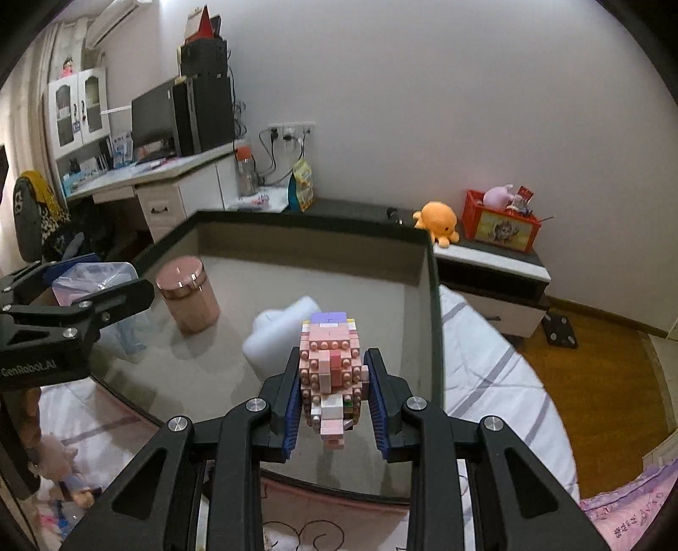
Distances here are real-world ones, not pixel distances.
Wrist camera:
The segment joining the point at column 140, row 402 and the point at column 327, row 367 has a length of 17.6 cm.
Between the point at column 327, row 367 and the point at column 182, row 306, the object deeper in the scene is the point at column 182, row 306.
Of the point at column 310, row 183 and the point at column 472, row 272, the one in front from the camera's view is the point at column 472, row 272.
The range from the camera to the point at column 427, row 118 is 89.8 cm.
The point at column 140, row 402 lies at roughly 15.3 cm from the camera.
Along the camera's viewing axis, the point at column 205, row 299 is 20.6 cm out.
